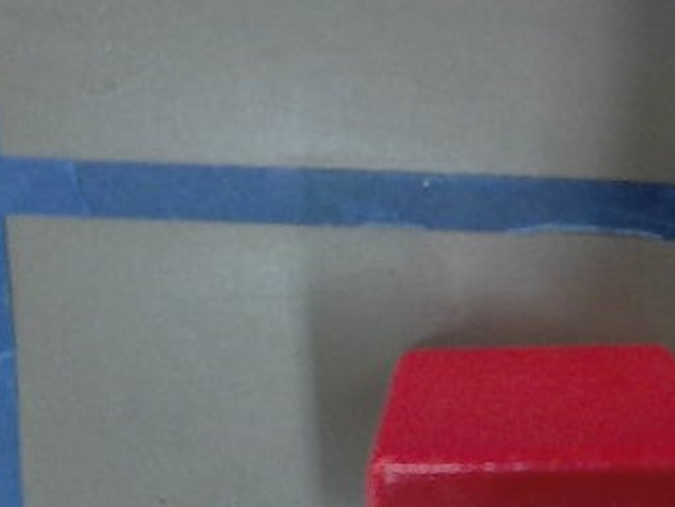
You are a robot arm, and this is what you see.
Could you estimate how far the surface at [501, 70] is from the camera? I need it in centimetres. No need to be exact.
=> 16
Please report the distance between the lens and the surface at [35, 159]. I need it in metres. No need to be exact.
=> 0.18
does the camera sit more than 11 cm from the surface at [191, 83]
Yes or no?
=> Yes
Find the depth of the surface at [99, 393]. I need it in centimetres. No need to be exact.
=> 18
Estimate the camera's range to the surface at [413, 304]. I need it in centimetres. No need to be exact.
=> 17
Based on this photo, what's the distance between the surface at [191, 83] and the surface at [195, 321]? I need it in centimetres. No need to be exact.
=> 4
